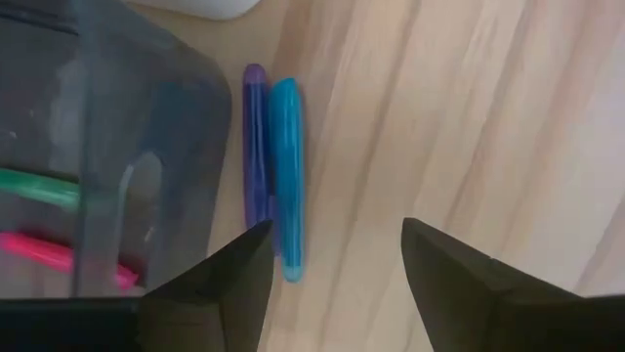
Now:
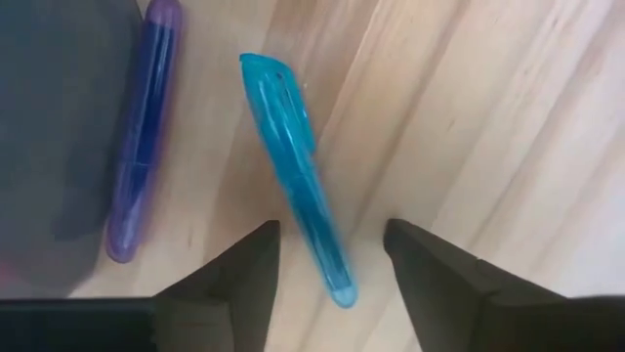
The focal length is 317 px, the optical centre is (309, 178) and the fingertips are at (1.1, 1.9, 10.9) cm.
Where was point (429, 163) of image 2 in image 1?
[402, 160]
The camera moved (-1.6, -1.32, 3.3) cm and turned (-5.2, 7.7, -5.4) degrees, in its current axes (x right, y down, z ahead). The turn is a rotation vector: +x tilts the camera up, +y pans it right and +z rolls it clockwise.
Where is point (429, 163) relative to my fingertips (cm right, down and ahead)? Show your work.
Same point in image 1: (402, 160)
Lens distortion: small
Without the rotation = (402, 160) rotated by (5.2, -7.7, 5.4) degrees = (360, 139)
Shift in x = 360 - 429 = -69 px
Pixels from centre = 360 - 309 = 51 px
Depth = (focal length * move right - pixels from centre * move ahead) / shift = (317 * (-1.6) - 51 * 3.3) / (-69) = (-507.2 - 168.3) / (-69) = -675.5 / (-69) = 9.8 cm
Right of the camera = (x - centre x) * depth / focal length = (429 - 309) * 9.8 / 317 = 3.7 cm
Down from the camera = (y - centre y) * depth / focal length = (163 - 178) * 9.8 / 317 = -0.5 cm
Offset = (right, down, depth) - fingertips = (3.7, -0.5, 9.8) - (1.1, 1.9, 10.9) = (2.6, -2.4, -1.1) cm
Between the fingers? no
